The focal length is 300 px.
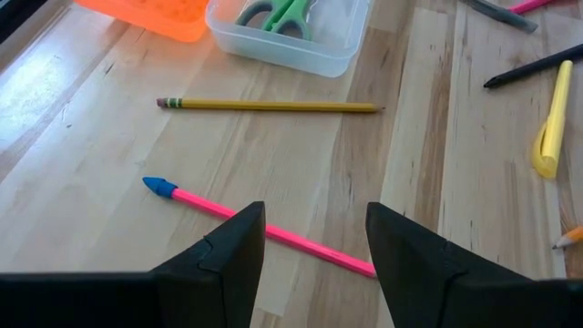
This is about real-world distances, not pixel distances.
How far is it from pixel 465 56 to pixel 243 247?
307 mm

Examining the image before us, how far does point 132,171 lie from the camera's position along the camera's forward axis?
0.219m

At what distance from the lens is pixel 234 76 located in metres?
0.263

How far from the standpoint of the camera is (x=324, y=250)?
19.5cm

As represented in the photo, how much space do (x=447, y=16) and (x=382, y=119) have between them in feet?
0.535

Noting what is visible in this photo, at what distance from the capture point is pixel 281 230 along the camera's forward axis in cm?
20.1

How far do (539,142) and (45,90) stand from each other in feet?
1.364

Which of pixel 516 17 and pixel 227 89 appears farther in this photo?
pixel 516 17

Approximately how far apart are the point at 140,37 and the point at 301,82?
6.34 inches

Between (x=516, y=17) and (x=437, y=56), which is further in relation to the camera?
(x=516, y=17)

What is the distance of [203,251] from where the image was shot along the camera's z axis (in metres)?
0.068

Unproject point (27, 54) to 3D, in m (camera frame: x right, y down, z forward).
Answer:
(-0.241, -0.102, 0.265)

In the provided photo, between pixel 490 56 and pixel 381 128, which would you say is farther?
pixel 490 56

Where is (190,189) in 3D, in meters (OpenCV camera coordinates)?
(-0.075, 0.017, 0.215)

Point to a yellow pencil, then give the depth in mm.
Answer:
[269, 106], 246 mm

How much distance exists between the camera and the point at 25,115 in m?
0.237

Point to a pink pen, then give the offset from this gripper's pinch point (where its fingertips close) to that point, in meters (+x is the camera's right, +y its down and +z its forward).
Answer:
(273, 232), offset (-0.023, 0.025, 0.089)

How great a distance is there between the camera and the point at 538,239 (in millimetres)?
208

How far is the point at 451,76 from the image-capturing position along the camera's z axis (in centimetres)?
27.4
